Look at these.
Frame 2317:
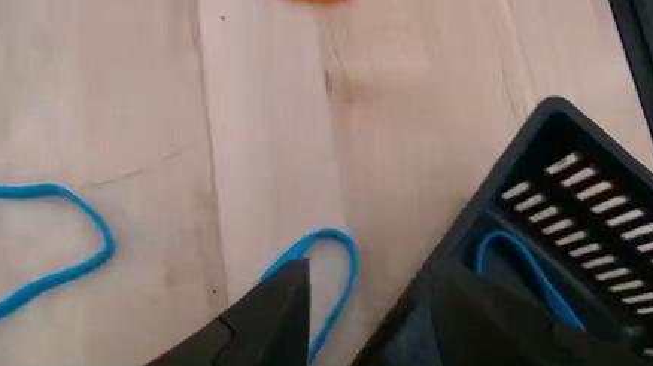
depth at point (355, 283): 18 centimetres.
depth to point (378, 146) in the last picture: 20 centimetres.
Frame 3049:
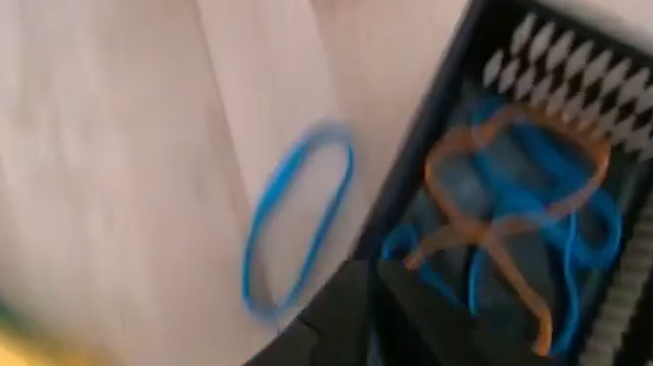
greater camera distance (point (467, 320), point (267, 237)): Point (267, 237).
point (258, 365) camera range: 6 centimetres.
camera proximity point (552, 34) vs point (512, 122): Point (552, 34).
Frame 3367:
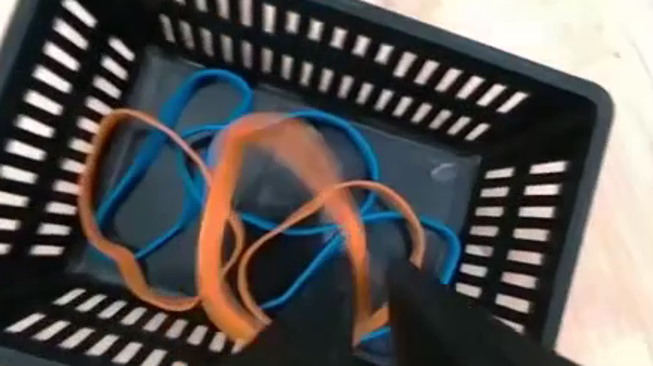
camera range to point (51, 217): 15 centimetres.
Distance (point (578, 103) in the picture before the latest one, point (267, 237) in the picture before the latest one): 13 centimetres.
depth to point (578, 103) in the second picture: 18 centimetres.
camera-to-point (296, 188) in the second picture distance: 20 centimetres.
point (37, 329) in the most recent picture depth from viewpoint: 12 centimetres.
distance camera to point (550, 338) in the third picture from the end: 7 centimetres.
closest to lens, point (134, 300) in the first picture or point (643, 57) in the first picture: Point (134, 300) in the first picture.
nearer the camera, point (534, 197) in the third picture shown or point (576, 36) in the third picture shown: Point (534, 197) in the third picture shown.
